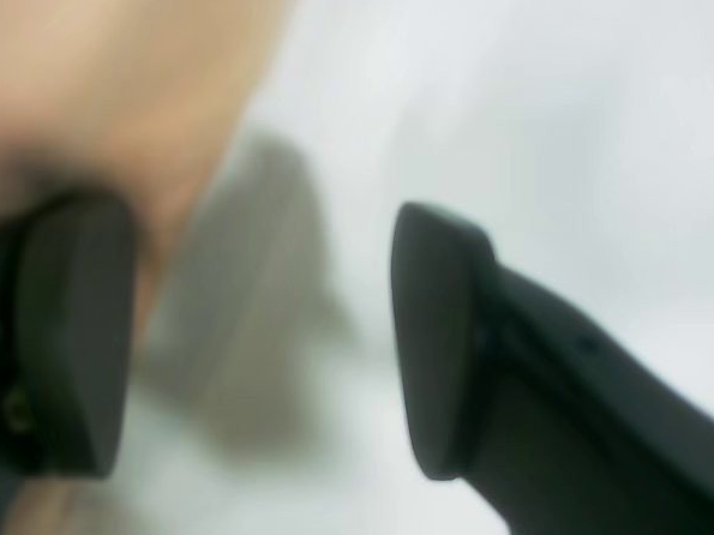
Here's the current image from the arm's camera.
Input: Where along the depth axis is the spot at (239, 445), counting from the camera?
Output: 14.4 centimetres
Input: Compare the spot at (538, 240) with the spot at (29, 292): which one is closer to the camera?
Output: the spot at (29, 292)
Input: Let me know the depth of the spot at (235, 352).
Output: 14.2 centimetres
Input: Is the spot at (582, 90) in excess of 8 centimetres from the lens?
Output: yes
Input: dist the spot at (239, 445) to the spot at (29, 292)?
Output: 7.9 centimetres
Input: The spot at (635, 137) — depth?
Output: 15.4 centimetres
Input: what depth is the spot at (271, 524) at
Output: 14.7 centimetres
